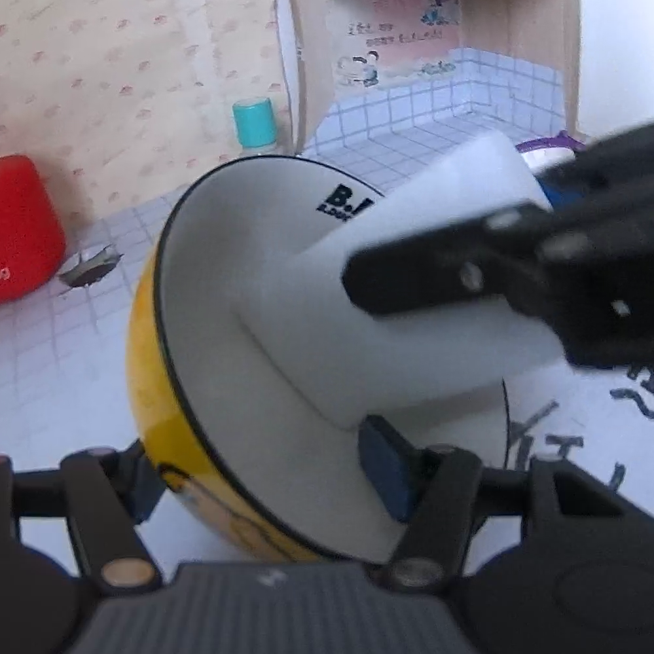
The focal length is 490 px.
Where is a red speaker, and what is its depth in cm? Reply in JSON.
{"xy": [0, 230], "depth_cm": 26.2}
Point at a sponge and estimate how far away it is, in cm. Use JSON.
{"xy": [425, 353], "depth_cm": 12.2}
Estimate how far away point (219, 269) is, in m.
0.130
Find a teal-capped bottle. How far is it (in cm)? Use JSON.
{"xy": [255, 124], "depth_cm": 32.1}
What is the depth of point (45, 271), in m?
0.293
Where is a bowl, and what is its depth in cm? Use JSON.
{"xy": [222, 321], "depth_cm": 13.2}
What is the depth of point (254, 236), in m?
0.140
